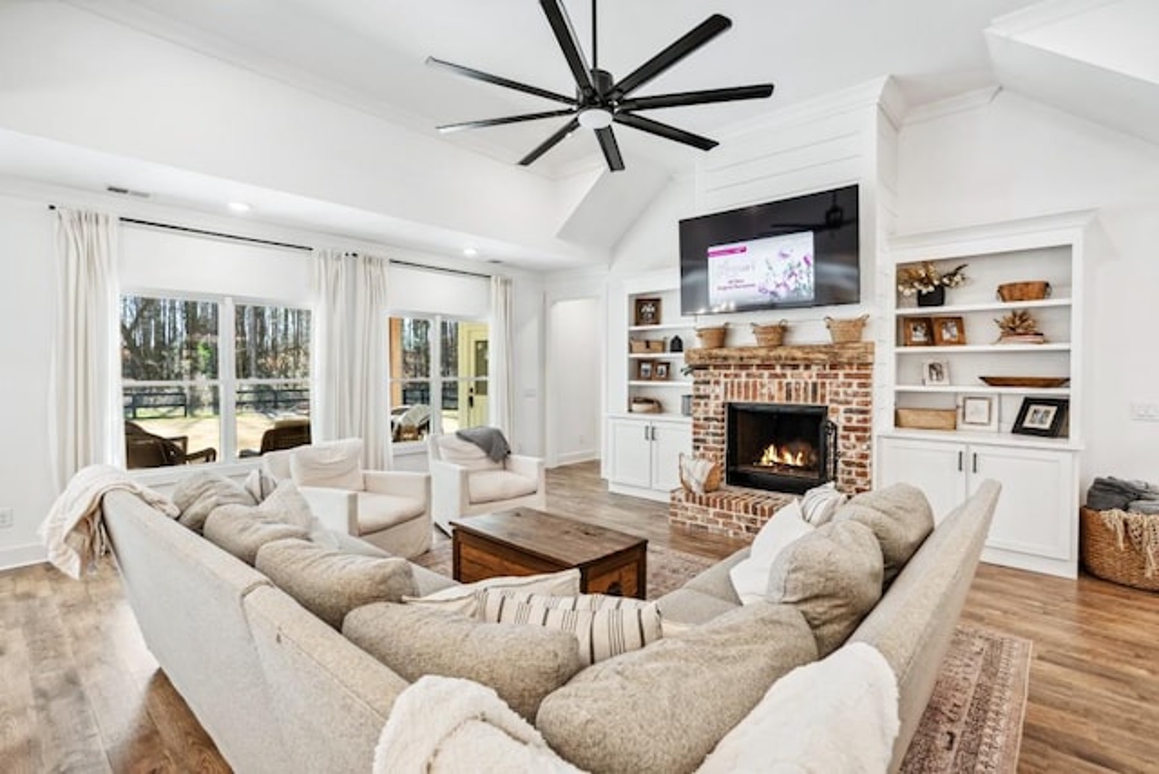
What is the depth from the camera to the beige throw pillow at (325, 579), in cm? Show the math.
Edges: (255, 564), (416, 594)
Real span parallel to the image plane ≈ 40.4 cm
Apparent span = √((416 − 255)² + (594 − 564)²) = 164 px
Focal length ≈ 580 px
Distance = focal length × real span ÷ apparent span = 580 × 40.4 ÷ 164 = 142.9 cm
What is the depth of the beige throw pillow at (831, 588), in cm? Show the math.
Edges: (778, 604), (862, 523)
Real span parallel to the image plane ≈ 29.4 cm
Apparent span = √((862 − 778)² + (604 − 523)²) = 117 px
Distance = focal length × real span ÷ apparent span = 580 × 29.4 ÷ 117 = 145.7 cm
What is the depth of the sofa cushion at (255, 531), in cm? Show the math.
Edges: (202, 530), (307, 536)
Real span parallel to the image plane ≈ 33.8 cm
Apparent span = √((307 − 202)² + (536 − 530)²) = 105 px
Distance = focal length × real span ÷ apparent span = 580 × 33.8 ÷ 105 = 186.7 cm
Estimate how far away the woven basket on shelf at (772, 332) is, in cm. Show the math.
Edges: (751, 329), (788, 329)
Real span parallel to the image plane ≈ 29.8 cm
Apparent span = 788 − 751 = 37 px
Distance = focal length × real span ÷ apparent span = 580 × 29.8 ÷ 37 = 467.1 cm
